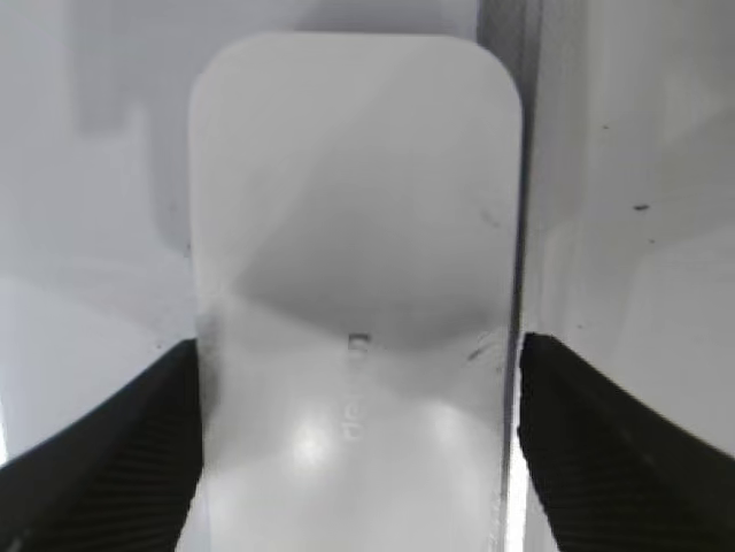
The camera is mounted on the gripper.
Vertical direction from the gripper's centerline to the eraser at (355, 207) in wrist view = up
